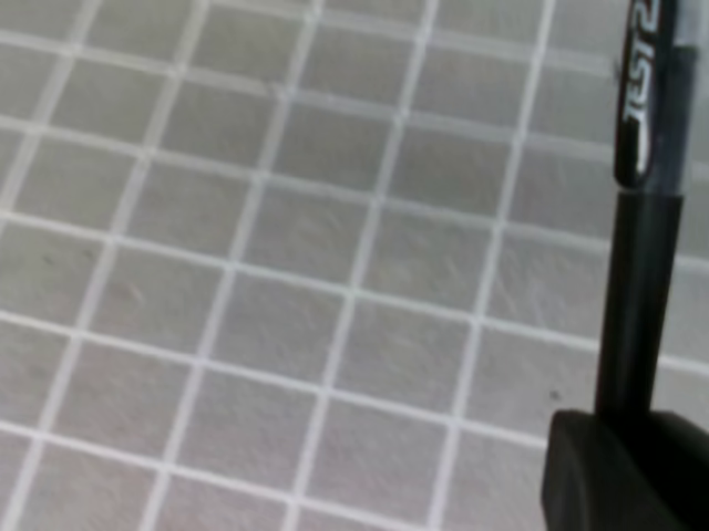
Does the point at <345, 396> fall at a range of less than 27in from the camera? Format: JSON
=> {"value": true}
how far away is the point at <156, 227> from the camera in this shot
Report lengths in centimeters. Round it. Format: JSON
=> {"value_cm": 31}
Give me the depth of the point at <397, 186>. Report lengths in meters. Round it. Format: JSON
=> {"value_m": 0.32}
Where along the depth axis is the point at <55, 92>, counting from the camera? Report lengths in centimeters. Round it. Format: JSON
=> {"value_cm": 33}
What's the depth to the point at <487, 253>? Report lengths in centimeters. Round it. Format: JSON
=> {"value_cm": 32}
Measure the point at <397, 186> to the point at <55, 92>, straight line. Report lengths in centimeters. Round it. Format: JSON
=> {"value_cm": 17}
